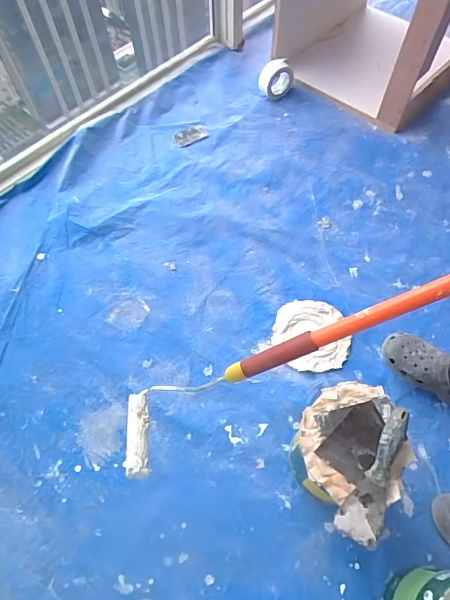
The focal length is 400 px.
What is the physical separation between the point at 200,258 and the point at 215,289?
10.4 cm

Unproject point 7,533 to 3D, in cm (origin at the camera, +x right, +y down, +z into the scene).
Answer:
(-41.5, 44.6, 76.5)

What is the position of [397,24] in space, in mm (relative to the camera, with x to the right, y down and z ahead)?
(635, -1016, 1476)

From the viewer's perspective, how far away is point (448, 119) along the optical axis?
127.3cm

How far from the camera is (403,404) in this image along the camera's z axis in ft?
2.886

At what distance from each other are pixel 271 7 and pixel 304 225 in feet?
3.231

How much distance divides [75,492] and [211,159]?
96.6 centimetres

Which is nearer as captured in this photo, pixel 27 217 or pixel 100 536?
pixel 100 536

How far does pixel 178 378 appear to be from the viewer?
910 millimetres

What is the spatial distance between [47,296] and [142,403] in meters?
0.572

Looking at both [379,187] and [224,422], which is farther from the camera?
[379,187]

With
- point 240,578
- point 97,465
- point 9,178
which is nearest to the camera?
point 240,578

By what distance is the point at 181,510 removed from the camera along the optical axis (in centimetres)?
77.9

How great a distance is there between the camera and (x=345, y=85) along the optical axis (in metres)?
1.584

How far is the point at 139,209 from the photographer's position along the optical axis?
1.134 metres

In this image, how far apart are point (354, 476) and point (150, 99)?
1256 mm

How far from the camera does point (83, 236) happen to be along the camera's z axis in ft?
3.580

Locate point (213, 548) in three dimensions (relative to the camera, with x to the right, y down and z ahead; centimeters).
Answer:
(-2.2, 46.7, 75.2)

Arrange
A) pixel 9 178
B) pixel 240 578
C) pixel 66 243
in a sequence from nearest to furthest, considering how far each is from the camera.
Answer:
1. pixel 240 578
2. pixel 66 243
3. pixel 9 178

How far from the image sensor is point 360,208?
112.7cm

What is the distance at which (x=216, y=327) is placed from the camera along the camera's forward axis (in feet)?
3.188

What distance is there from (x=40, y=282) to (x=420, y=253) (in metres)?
0.997

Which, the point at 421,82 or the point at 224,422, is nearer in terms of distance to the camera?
the point at 224,422
